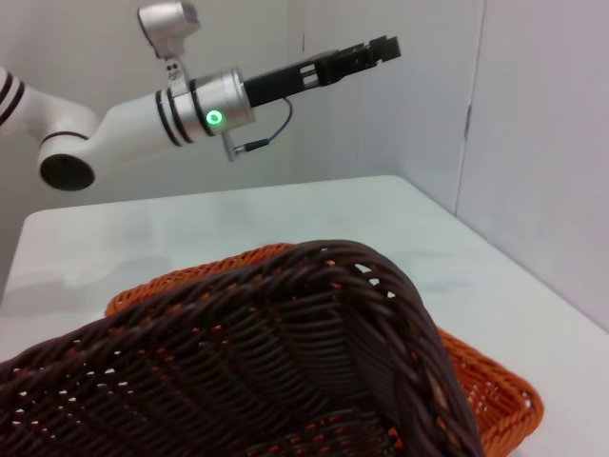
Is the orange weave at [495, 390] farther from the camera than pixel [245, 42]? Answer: Nope.
